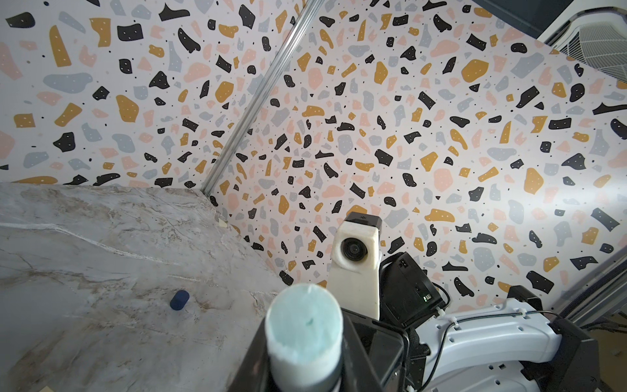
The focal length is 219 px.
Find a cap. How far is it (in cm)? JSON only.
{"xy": [179, 300], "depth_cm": 40.9}
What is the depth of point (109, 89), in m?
0.44
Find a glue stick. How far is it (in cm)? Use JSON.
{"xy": [304, 325], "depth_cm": 6.7}
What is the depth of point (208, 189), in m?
0.83
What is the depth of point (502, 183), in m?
0.59
